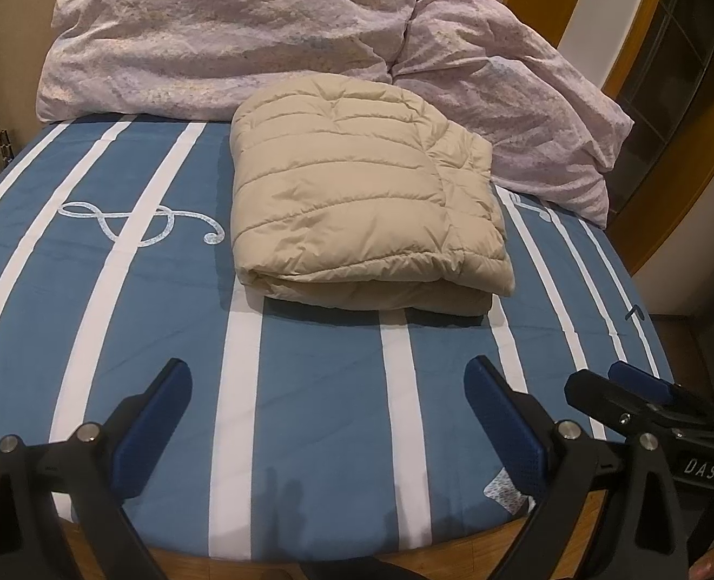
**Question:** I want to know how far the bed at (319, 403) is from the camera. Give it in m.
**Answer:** 0.24

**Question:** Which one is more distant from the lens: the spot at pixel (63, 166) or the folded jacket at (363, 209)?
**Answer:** spot at pixel (63, 166)

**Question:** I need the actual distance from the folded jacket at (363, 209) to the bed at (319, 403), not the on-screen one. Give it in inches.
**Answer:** 6

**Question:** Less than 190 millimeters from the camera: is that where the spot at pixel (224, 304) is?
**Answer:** No.

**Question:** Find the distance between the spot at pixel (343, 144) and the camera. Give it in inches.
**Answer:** 11

